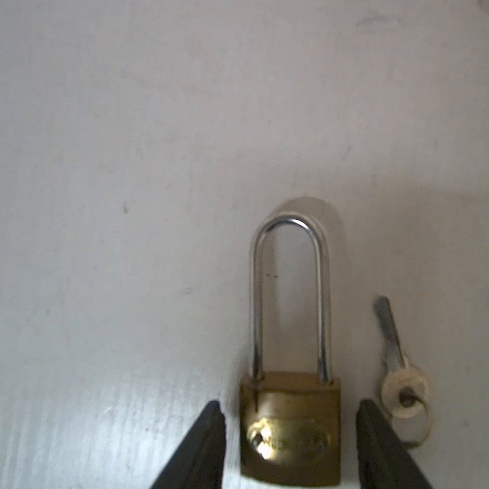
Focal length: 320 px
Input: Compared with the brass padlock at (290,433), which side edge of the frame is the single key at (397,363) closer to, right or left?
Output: right
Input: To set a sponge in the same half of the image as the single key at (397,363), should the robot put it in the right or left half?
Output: right
